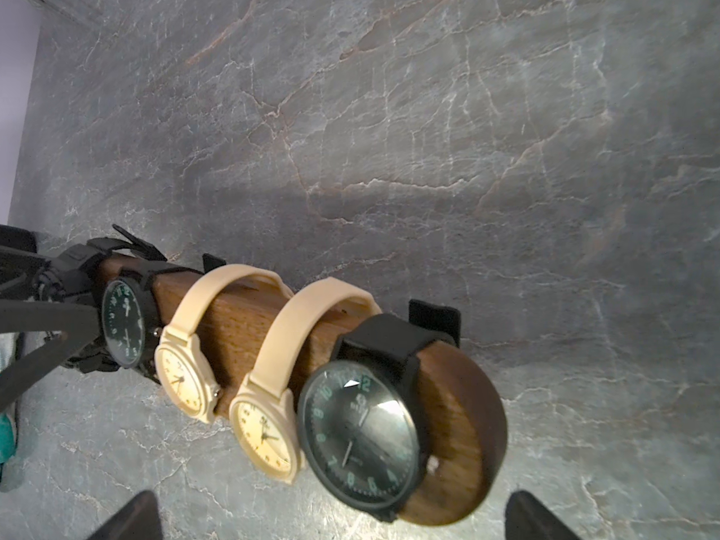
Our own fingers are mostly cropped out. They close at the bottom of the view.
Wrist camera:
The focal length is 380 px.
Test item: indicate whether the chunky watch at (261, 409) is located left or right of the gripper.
Looks like left.

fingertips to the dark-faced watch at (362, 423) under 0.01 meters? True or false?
False

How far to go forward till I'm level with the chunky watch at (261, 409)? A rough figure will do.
Looks like 3 centimeters.

